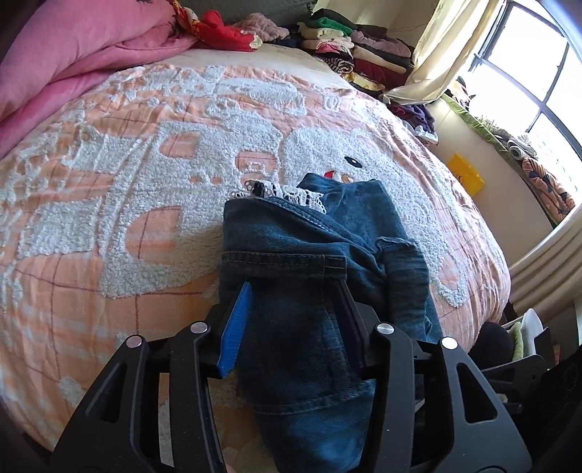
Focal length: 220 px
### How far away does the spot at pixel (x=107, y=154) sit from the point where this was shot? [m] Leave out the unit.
0.181

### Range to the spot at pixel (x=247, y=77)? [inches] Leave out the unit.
17.2

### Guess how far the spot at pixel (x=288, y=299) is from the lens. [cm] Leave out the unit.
12.2

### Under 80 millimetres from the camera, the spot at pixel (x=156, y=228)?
No

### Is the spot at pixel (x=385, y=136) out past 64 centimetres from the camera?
No

